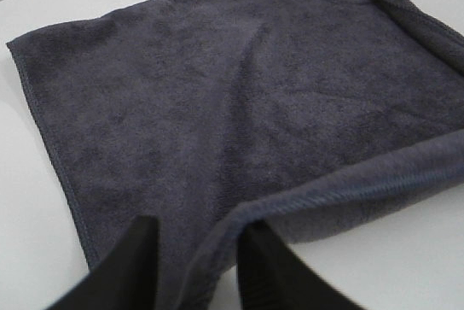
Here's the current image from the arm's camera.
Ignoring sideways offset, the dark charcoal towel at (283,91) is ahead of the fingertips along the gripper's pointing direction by 17.6 centimetres.
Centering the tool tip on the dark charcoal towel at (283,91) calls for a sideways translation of 6.3 centimetres to the right.
